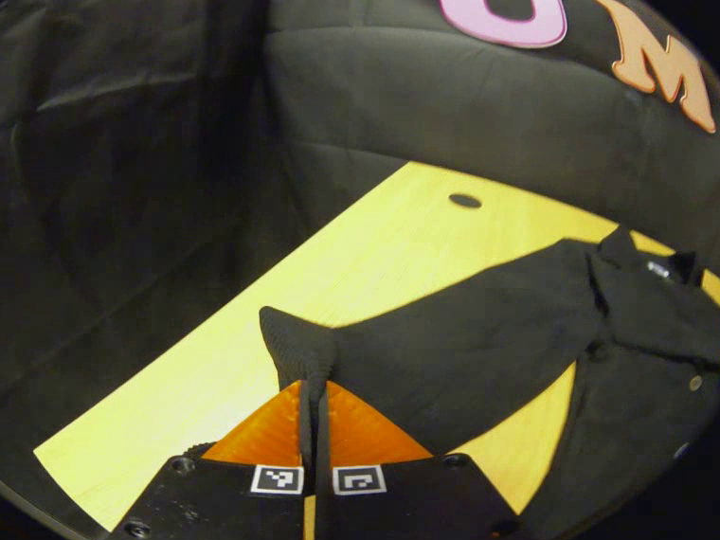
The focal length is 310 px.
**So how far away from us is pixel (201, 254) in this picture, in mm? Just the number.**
579

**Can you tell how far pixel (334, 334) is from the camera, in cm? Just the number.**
23.3

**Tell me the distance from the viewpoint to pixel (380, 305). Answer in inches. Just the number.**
10.7

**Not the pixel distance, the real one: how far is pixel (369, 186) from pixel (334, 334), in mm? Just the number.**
515

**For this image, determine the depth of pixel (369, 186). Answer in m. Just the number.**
0.666

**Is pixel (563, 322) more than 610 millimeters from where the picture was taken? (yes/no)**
No.

